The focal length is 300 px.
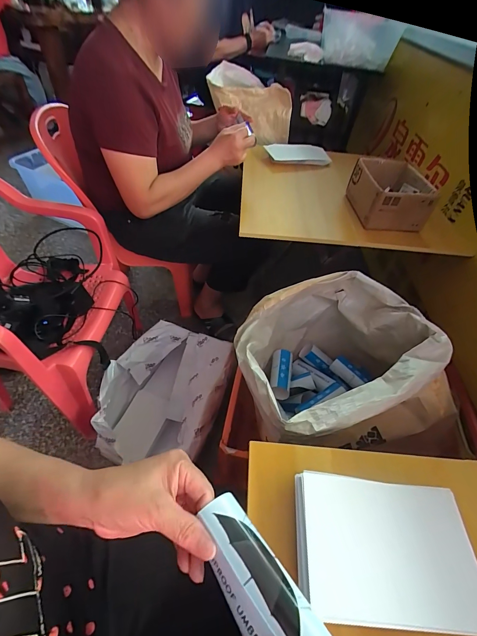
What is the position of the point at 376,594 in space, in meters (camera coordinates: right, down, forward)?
(0.135, 0.269, 0.296)

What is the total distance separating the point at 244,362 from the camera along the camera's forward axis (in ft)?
1.932

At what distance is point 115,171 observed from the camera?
0.769 metres

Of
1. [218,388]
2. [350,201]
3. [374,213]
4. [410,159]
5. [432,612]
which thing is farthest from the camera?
[410,159]

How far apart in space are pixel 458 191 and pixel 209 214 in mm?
718

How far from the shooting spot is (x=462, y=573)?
314 millimetres

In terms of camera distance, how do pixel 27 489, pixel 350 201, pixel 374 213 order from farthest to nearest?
pixel 350 201
pixel 374 213
pixel 27 489

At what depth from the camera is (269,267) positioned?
1.063 m

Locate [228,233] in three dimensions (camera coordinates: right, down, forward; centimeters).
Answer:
(-3.2, -26.3, 94.8)

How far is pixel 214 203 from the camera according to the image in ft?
3.785

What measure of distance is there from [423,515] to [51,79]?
8.826ft

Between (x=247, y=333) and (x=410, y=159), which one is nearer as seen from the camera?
(x=247, y=333)

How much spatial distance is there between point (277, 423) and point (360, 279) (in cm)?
36.4

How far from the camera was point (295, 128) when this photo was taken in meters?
1.628

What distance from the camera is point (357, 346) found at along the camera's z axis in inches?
33.05

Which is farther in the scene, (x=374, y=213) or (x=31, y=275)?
(x=31, y=275)

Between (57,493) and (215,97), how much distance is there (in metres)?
1.612

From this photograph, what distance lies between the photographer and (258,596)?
0.217 meters

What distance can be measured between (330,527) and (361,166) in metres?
0.879

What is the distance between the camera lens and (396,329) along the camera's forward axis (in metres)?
0.634

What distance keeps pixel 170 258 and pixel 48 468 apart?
82.0 centimetres

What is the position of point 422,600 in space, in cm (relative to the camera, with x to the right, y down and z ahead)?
(18.0, 27.6, 29.7)

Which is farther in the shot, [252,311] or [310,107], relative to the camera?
[310,107]
